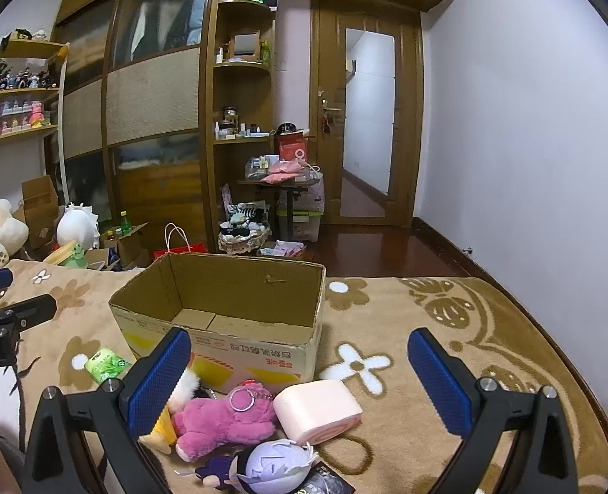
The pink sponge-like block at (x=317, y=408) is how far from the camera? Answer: I'd say 7.6 in.
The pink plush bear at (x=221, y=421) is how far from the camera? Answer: I'd say 7.4 in.
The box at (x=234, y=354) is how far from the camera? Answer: I'd say 8.5 in.
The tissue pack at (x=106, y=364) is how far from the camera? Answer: I'd say 9.3 in.
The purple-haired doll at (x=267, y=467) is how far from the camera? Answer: I'd say 5.2 in.
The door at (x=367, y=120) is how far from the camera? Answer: I'd say 70.2 in.
